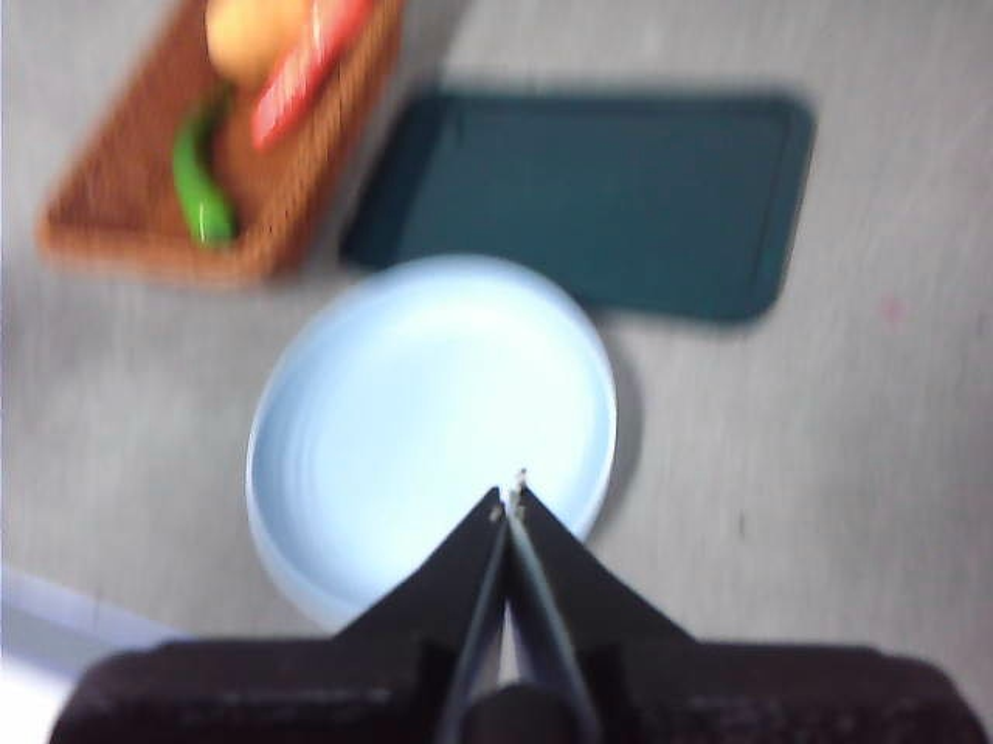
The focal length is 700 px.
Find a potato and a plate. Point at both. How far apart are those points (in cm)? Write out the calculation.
Potato: pixel (250, 31), depth: about 49.5 cm
Plate: pixel (456, 372), depth: about 39.6 cm
Offset in the image plane: about 28.4 cm
Depth offset = 49.5 - 39.6 = 9.9 cm
Total distance = sqrt(offset in the image plane^2 + depth offset^2) = sqrt(28.4^2 + 9.9^2) = 30.1 cm
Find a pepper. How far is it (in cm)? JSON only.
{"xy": [208, 213], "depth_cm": 45.7}
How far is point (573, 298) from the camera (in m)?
0.392
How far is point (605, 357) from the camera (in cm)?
37.4
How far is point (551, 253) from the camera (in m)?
0.409
